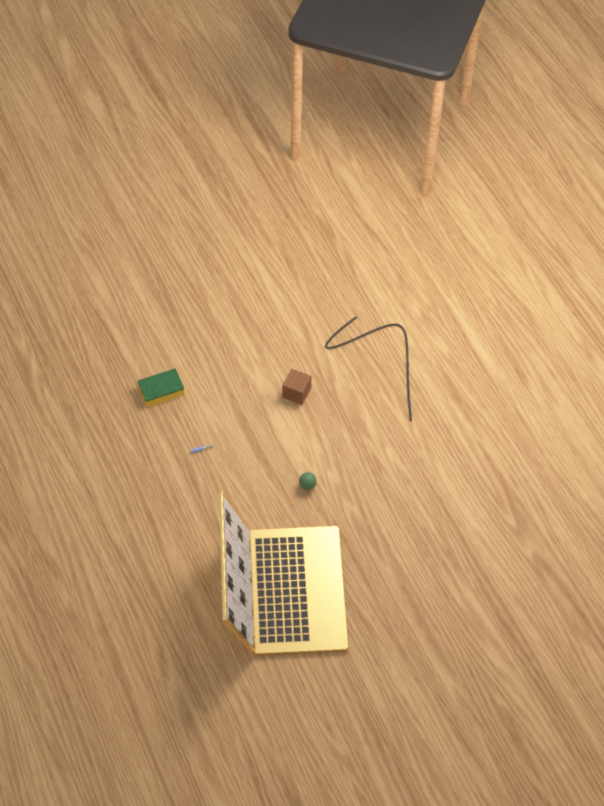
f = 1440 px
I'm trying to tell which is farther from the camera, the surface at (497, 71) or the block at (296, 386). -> The surface at (497, 71)
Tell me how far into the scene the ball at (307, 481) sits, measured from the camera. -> 3.39 m
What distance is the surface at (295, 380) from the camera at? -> 3.53 m
